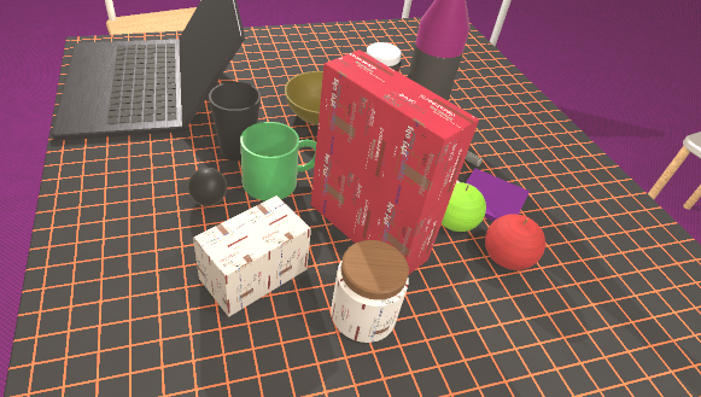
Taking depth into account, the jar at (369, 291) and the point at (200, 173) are 30cm apart.
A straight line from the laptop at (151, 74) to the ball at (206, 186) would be 37cm long.
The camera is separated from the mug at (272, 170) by 69cm.
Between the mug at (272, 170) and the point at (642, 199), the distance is 59cm.
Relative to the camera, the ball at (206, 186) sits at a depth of 67cm.
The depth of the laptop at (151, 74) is 91cm.
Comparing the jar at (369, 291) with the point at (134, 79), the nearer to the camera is the jar at (369, 291).
